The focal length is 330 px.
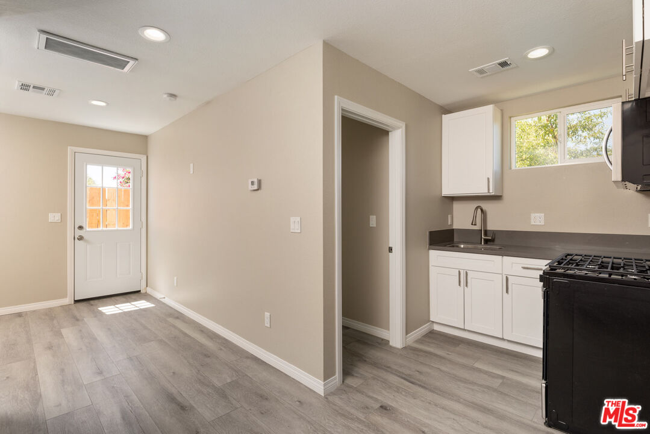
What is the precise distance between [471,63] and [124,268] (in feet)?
17.0

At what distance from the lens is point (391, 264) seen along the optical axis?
3.12 m

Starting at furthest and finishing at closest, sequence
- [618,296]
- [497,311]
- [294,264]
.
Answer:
[497,311]
[294,264]
[618,296]

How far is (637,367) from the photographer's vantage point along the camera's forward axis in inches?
61.1

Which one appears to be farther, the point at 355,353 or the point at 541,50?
the point at 355,353

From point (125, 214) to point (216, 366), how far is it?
11.0ft

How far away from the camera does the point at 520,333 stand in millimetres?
2883

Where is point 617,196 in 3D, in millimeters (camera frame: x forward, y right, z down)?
(2867, 2566, -182)

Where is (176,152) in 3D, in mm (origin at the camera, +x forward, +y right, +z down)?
(4324, -1967, -848)

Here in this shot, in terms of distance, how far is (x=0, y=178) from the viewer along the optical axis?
3.96 m

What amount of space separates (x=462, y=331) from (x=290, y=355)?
1.81m

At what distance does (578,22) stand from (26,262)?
19.8ft

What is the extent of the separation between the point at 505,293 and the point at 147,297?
4.65 meters

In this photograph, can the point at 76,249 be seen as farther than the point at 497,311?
Yes

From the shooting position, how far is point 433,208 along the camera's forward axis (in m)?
3.54

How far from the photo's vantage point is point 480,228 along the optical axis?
369 centimetres

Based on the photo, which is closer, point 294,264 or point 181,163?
point 294,264

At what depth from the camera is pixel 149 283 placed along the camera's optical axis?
5.06 meters

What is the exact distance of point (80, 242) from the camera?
4.54 m

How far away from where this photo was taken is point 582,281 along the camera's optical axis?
65.4 inches

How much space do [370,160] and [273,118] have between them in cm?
113

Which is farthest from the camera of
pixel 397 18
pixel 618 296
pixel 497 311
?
pixel 497 311

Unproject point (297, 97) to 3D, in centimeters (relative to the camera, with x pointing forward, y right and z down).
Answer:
(247, -20, -90)
